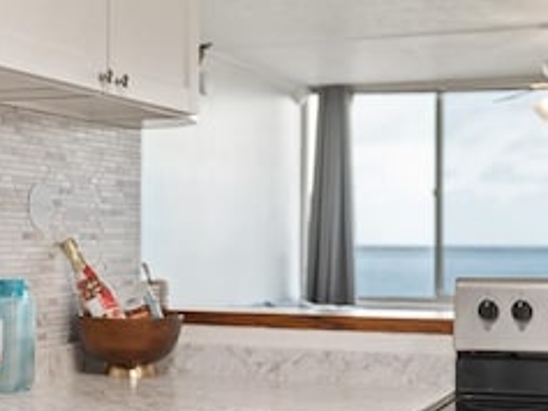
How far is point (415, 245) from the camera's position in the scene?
931 cm

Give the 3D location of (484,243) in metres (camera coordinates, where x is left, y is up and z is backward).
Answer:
(-1.53, -0.28, -8.94)

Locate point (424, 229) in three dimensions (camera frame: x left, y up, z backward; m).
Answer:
(-1.14, -0.19, -9.29)

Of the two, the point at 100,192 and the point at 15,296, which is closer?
the point at 15,296

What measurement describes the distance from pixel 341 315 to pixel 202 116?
4226 millimetres

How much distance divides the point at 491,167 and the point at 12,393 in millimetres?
7239

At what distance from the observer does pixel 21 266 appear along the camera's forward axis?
265cm

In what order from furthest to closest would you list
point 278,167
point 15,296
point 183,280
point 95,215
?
point 278,167 → point 183,280 → point 95,215 → point 15,296

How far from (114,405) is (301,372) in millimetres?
680

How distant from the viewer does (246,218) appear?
25.8 feet

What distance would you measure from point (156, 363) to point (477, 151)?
676cm

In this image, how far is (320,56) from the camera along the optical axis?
7684mm

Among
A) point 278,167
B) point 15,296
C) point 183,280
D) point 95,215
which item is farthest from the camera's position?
point 278,167

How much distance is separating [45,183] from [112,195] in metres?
0.34

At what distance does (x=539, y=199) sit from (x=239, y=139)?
2605mm

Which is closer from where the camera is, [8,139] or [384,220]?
[8,139]

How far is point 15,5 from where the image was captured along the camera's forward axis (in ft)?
6.80

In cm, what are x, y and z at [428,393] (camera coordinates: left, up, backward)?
(-34, -42, -266)

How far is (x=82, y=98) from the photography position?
2.46 metres

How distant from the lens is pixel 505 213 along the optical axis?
9.15 metres

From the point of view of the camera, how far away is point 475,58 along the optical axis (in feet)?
25.7

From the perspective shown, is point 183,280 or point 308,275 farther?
point 308,275

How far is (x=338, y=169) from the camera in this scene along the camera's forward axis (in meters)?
9.07
